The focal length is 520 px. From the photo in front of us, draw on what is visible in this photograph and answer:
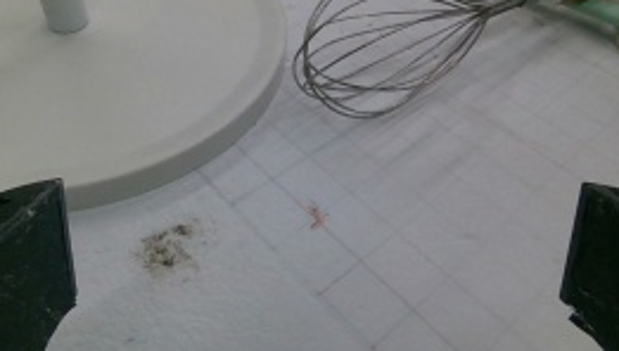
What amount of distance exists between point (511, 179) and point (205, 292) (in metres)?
0.130

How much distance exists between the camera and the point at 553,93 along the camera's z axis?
0.253m

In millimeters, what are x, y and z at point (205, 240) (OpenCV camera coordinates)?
(-37, 23, 181)

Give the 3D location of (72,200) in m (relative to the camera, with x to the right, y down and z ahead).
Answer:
(-0.086, 0.009, 0.179)

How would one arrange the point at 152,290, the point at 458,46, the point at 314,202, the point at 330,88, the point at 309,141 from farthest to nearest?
the point at 458,46 → the point at 330,88 → the point at 309,141 → the point at 314,202 → the point at 152,290

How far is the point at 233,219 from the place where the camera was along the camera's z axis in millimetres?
188

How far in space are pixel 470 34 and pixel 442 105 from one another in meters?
0.059

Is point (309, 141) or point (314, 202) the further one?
point (309, 141)

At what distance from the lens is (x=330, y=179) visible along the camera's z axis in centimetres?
20.5

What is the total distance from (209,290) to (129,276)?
2.8cm

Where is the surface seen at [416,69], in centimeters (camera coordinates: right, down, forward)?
(5.1, -5.1, 25.5)

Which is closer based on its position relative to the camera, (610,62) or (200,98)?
(200,98)

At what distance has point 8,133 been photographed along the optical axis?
18.9cm

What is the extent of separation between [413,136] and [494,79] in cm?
6.2

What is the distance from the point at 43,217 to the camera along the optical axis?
0.261ft

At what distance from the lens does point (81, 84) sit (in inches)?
8.27

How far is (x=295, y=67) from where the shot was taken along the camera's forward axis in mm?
248

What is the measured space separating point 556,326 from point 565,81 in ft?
0.442

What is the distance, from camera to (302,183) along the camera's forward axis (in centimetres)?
20.2

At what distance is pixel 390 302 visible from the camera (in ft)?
0.569

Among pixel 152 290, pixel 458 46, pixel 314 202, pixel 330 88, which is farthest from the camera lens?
pixel 458 46

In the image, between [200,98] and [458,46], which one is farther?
[458,46]

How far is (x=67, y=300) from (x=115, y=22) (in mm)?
186
